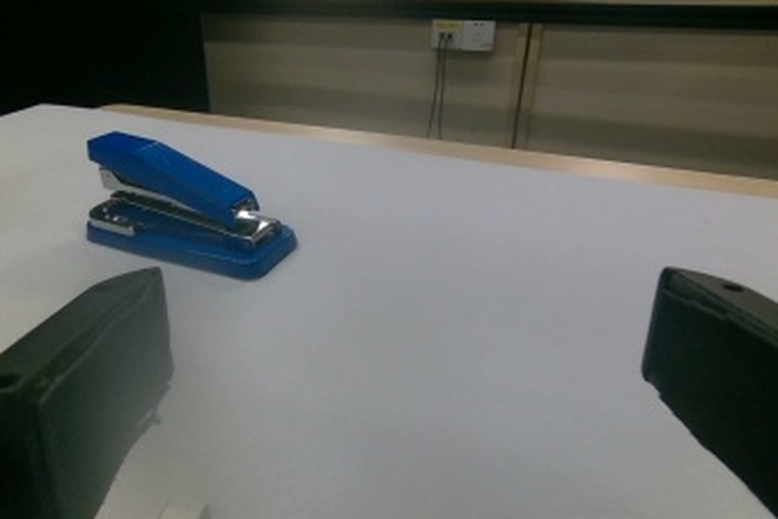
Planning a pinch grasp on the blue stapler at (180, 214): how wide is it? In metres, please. Approximately 0.057 m.
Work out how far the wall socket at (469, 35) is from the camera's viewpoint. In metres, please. Roughly 1.372 m from the viewpoint.
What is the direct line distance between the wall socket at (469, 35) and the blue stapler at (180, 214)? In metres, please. Looks like 1.290 m.
